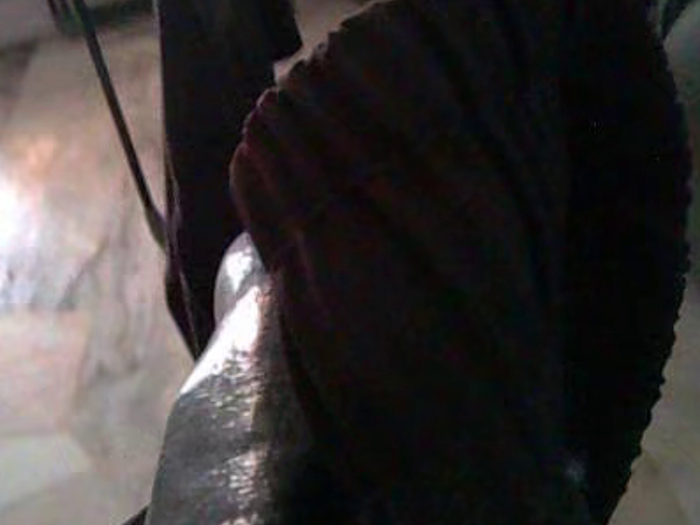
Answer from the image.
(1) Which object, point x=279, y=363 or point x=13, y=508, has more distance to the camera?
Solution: It's point x=13, y=508.
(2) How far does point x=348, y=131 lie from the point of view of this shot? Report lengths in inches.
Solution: Approximately 2.5 inches.
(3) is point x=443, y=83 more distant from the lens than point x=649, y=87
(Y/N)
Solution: N
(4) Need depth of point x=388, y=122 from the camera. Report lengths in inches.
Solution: I'd say 2.5 inches.
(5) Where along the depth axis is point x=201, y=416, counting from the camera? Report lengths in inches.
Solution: Estimated at 2.4 inches.
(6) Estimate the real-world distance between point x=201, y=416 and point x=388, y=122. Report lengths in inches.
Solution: Approximately 1.2 inches.
